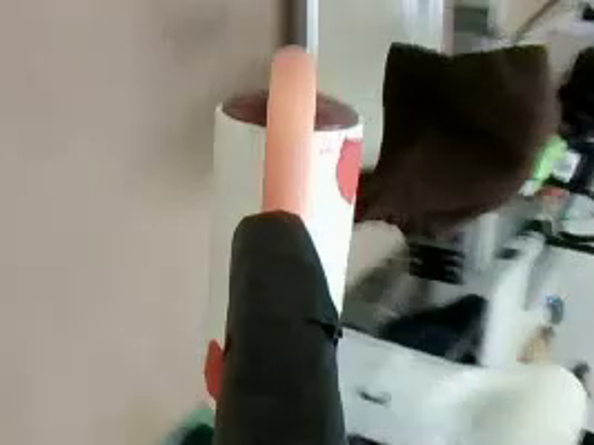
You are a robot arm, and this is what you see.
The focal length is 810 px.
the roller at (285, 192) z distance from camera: 19 centimeters
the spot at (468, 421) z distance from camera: 96 centimeters
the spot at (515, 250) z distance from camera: 237 centimeters
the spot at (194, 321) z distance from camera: 60 centimeters
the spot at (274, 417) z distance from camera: 11 centimeters
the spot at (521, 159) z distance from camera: 46 centimeters
